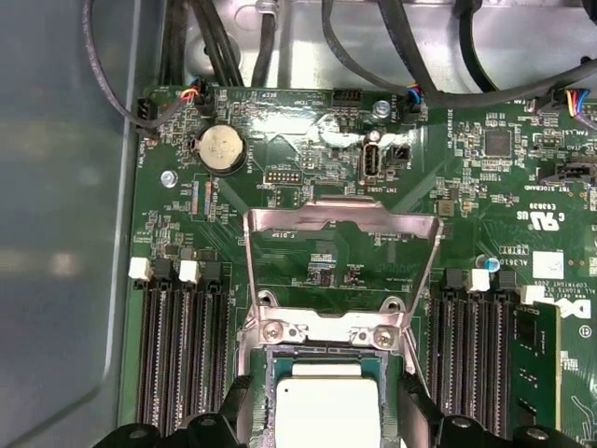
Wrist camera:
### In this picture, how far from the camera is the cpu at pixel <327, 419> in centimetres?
15.0cm

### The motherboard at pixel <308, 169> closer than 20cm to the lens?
yep

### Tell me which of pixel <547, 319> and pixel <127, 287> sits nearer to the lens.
pixel <547, 319>

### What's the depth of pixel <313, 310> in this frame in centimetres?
15.8cm

